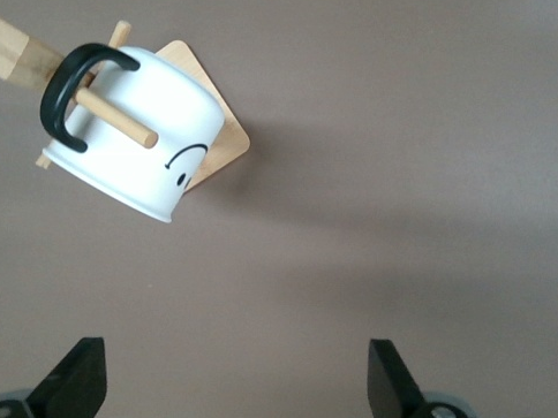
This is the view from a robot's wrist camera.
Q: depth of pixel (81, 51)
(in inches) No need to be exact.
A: approximately 9 inches
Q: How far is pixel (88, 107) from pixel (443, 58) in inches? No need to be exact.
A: approximately 18 inches
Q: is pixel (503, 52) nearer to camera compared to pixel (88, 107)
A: no
